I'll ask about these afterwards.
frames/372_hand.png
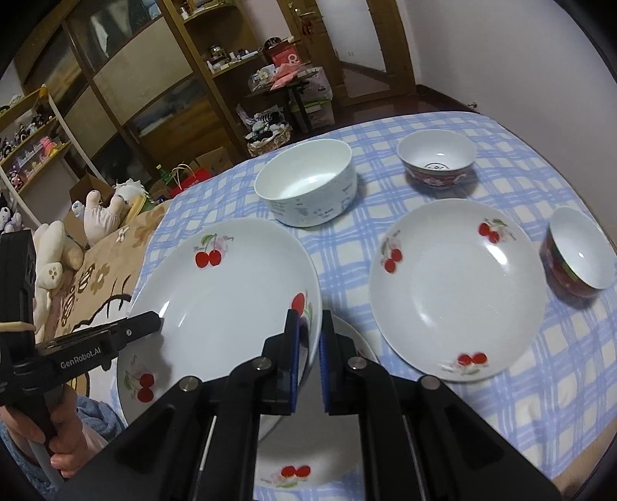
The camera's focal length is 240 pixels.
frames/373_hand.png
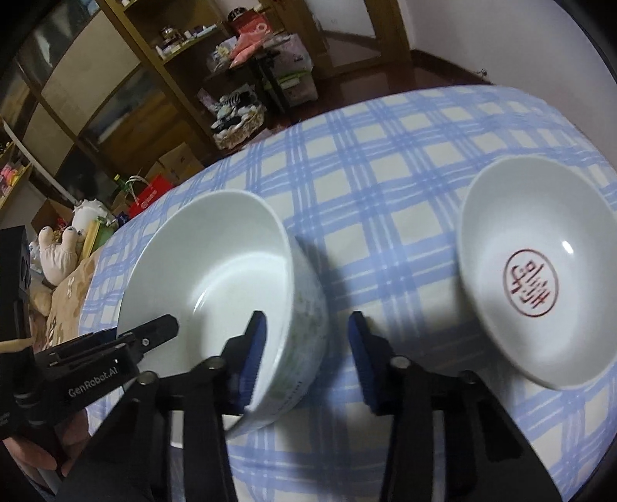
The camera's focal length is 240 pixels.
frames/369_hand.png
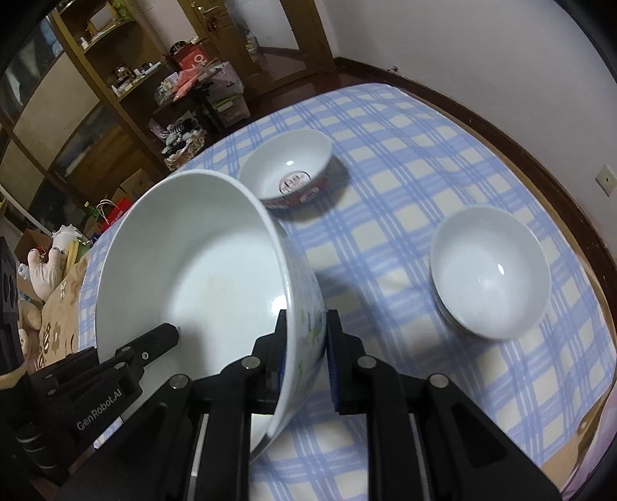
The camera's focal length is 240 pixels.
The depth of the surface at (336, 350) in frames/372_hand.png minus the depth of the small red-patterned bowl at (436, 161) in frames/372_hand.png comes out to -21.6 cm.
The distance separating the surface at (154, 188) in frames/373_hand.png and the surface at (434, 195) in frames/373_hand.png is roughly 101.6 cm.
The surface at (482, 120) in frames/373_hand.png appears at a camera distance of 15.9 cm.
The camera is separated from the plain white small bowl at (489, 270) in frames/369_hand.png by 17.5 cm.
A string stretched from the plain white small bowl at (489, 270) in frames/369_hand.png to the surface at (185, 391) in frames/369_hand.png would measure 24.1 cm.
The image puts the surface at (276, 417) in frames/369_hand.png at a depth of 6.1 cm.
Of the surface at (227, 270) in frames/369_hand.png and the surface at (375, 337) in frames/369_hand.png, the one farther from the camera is the surface at (375, 337) in frames/369_hand.png.
